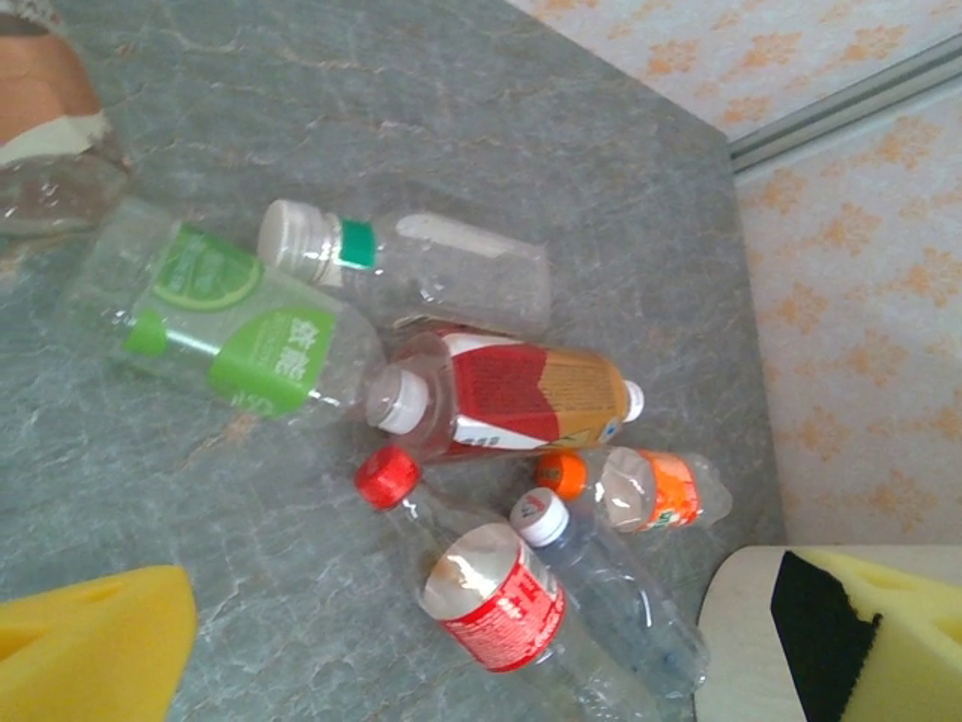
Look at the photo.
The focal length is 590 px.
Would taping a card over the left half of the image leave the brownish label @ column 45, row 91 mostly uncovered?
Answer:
no
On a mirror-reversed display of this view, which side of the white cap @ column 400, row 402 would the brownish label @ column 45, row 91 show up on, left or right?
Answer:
right
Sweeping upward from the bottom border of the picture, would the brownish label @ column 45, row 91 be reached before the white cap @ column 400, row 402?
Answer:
no
